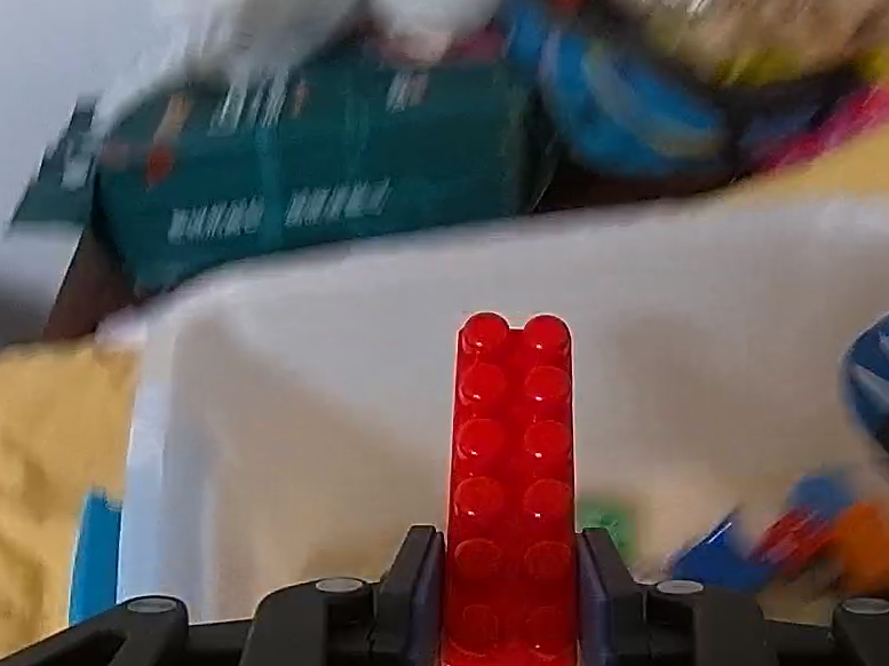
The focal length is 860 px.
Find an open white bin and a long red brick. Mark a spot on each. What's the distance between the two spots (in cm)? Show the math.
Open white bin: pixel (324, 366), depth ≈ 26.8 cm
Long red brick: pixel (513, 490), depth ≈ 14.4 cm
Offset in the image plane ≈ 6.2 cm
Depth offset = 26.8 - 14.4 = 12.4 cm
Distance = sqrt(offset in the image plane^2 + depth offset^2) = sqrt(6.2^2 + 12.4^2) = 13.9 cm
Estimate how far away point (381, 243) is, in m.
0.493
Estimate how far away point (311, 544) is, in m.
0.314
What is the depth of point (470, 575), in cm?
13.3
